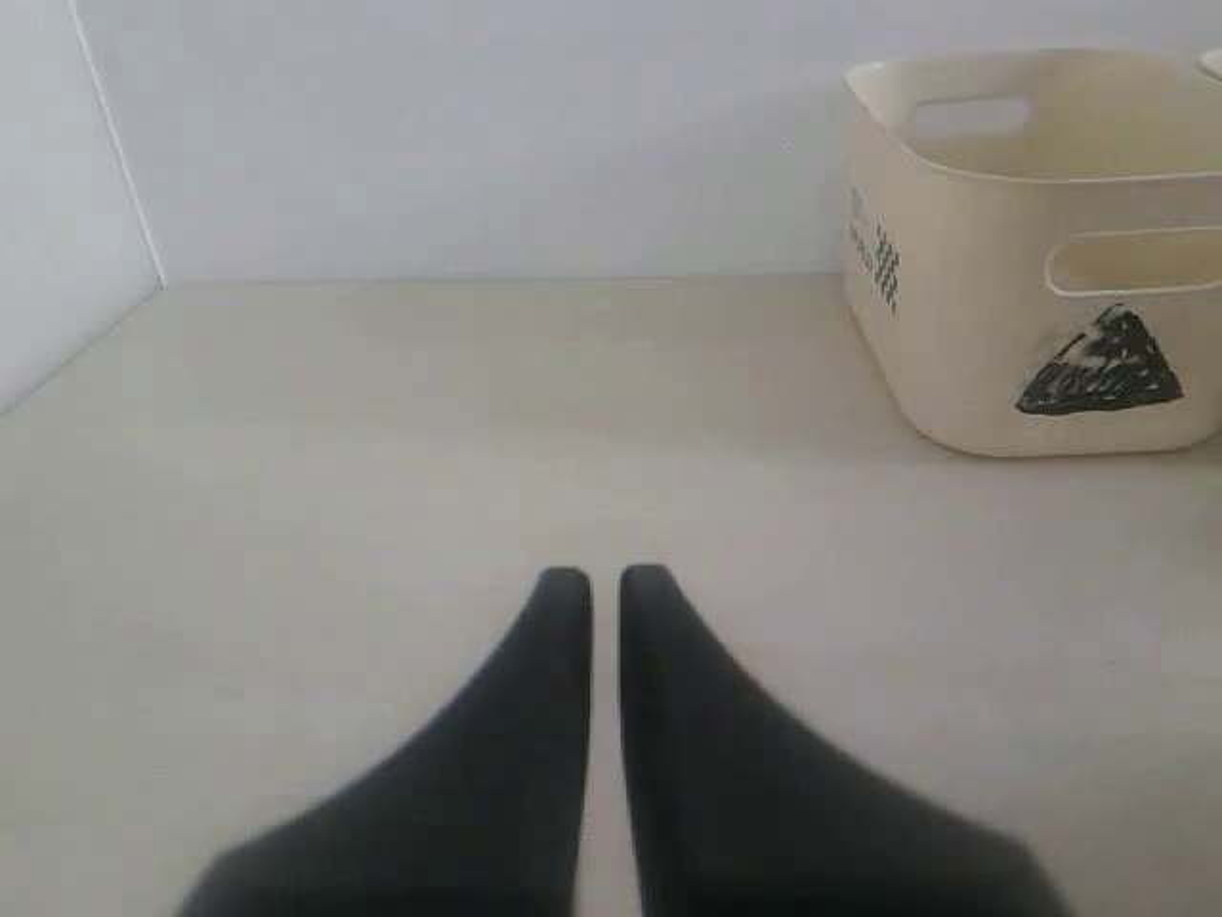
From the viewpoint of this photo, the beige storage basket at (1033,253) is 382 millimeters away.
